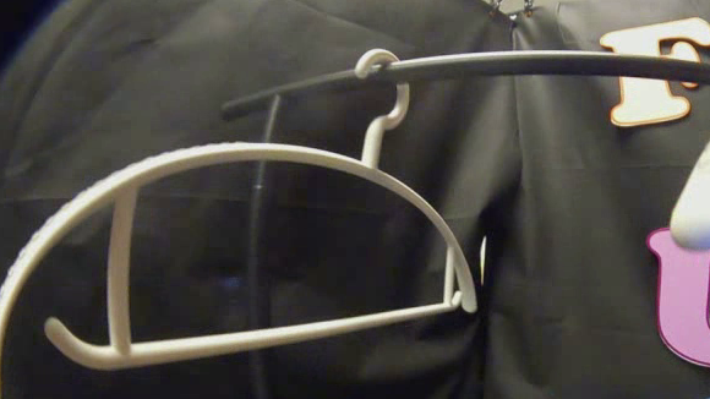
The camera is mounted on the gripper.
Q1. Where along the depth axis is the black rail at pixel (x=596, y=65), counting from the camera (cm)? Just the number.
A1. 16.7

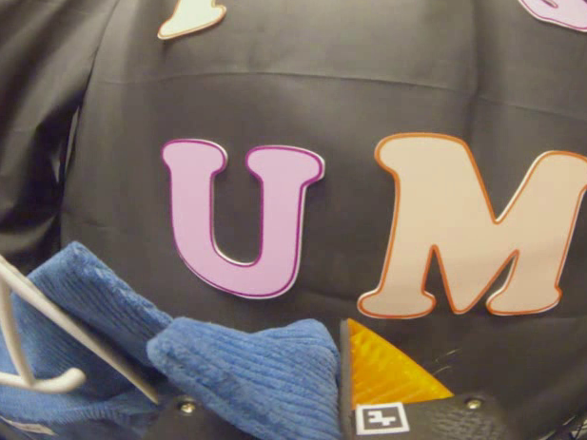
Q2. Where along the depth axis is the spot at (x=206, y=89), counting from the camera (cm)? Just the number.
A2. 44.1

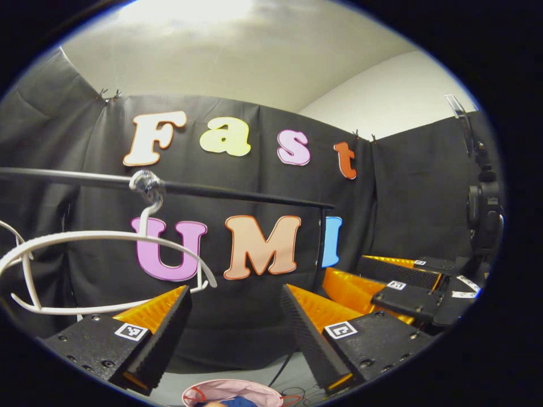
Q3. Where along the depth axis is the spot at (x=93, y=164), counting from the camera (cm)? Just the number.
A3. 43.8

